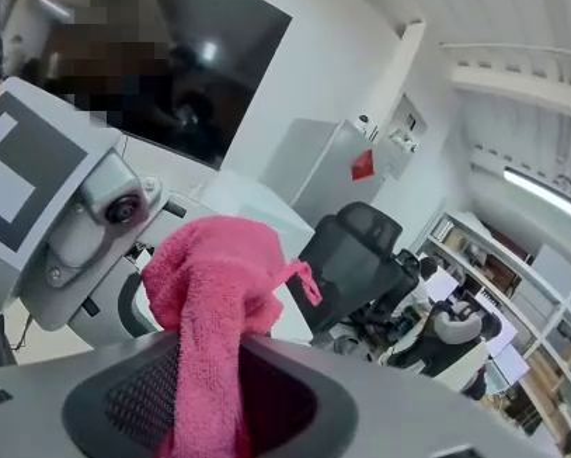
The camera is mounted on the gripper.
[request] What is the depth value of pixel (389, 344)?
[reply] I'd say 2.349 metres.
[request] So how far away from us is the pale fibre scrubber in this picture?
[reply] I don't see the pale fibre scrubber anywhere in the frame.
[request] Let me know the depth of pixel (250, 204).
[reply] About 0.602 metres from the camera.
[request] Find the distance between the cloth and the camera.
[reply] It's 0.080 metres away.
